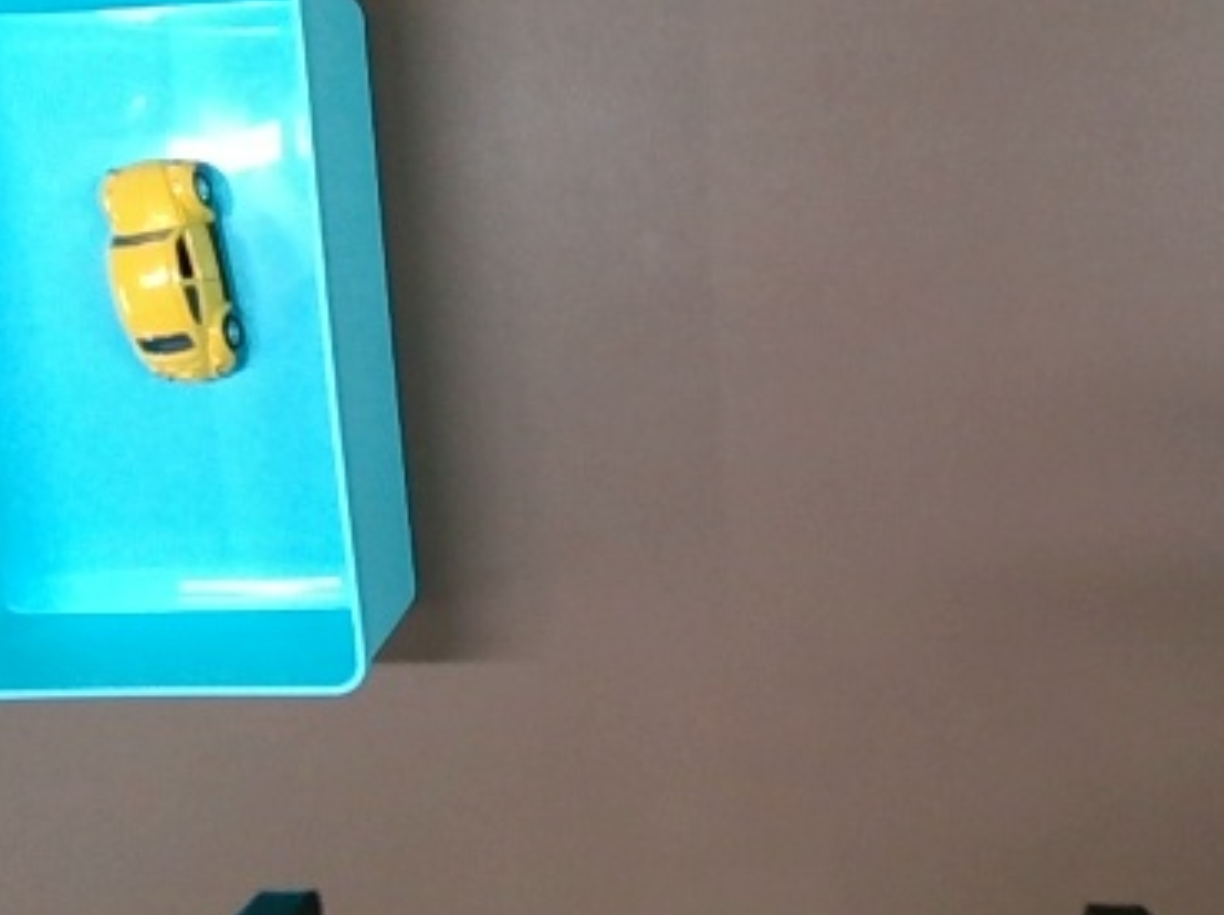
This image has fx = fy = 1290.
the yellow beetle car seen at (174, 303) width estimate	51 millimeters
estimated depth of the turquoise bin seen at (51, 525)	661 millimeters
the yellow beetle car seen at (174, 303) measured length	101 millimeters
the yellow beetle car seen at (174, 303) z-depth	596 millimeters
